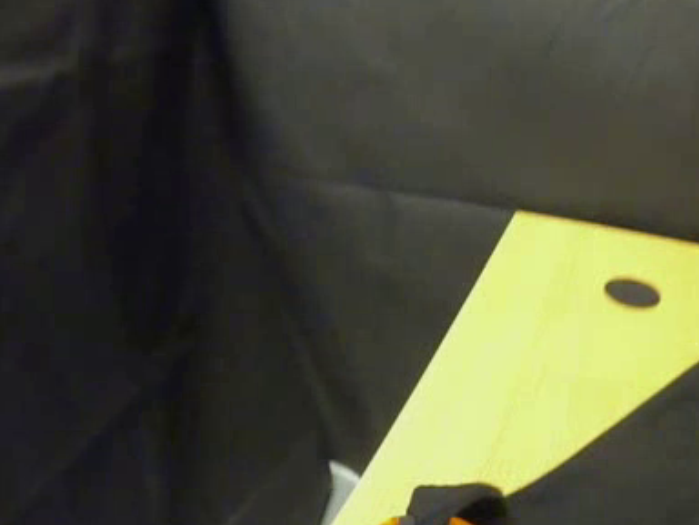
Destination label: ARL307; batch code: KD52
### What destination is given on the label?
ARL307

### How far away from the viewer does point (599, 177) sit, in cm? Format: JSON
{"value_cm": 59.6}

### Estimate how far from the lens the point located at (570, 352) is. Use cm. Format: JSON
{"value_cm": 38.5}

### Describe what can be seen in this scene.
A pale yellow, wood-like board with a dark oval hole near one end lies against dark, creased fabric. At the bottom edge, a black and orange part shows in front of the board, with a small whitish object to its left.

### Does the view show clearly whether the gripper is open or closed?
No, too little is visible.

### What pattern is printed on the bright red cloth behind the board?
The cloth is plain black, not red.

